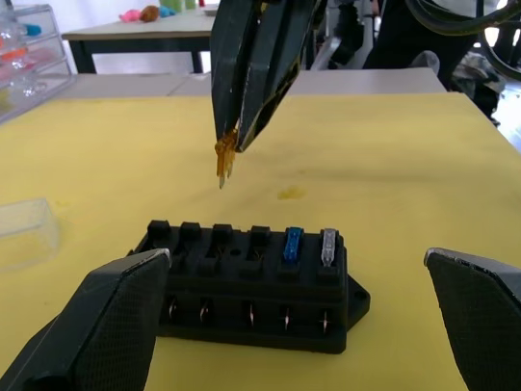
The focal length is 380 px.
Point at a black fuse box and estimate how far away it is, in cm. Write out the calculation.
Location: (256, 286)
Edges: (247, 344), (254, 227)
Size in pixels = √((254 - 247)² + (344 - 227)²) = 117 px
Real size ≈ 4.7 cm
Depth = focal length × real size / size in pixels = 380 × 4.7 / 117 = 15.3 cm
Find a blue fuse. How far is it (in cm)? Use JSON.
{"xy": [291, 252], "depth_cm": 14.7}
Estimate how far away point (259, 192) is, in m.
0.255
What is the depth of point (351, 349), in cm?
14.8
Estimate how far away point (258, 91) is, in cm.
12.8
